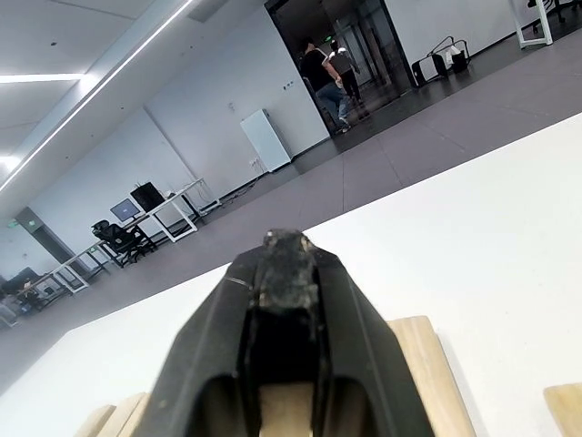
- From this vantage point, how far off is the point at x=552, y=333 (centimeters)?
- 14.8 centimeters.
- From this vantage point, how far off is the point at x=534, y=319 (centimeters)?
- 15.9 centimeters.
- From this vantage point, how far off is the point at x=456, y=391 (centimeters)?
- 13.5 centimeters.
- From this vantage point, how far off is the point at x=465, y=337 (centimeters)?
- 17.2 centimeters.
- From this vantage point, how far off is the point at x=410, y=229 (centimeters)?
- 30.0 centimeters.
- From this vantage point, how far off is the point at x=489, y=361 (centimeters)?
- 15.4 centimeters.
